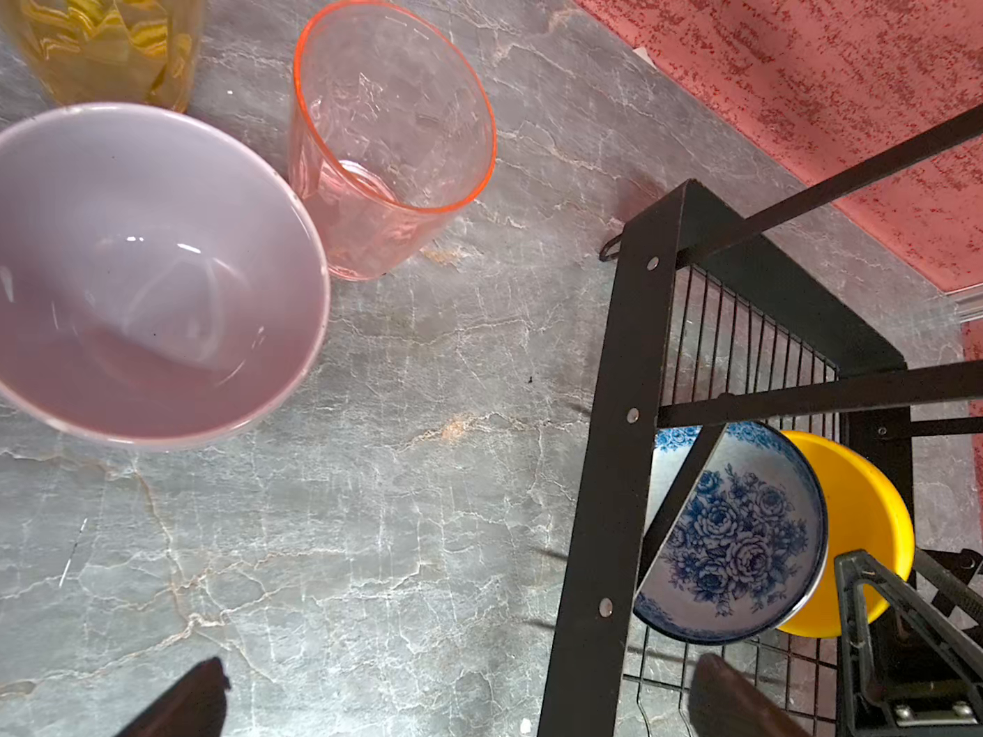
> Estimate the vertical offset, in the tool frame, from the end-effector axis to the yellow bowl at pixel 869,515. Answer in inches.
down by 3.3
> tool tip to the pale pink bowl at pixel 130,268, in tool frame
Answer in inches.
left by 5.7, then up by 1.9, then forward by 6.3
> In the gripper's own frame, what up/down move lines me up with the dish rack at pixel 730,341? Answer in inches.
down by 1.6
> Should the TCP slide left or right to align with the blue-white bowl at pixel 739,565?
right
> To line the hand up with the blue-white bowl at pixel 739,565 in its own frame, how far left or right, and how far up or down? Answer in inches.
right by 6.2, then down by 3.9
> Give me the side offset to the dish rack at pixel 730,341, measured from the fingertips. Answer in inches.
right by 9.3
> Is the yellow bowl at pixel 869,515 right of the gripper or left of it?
right
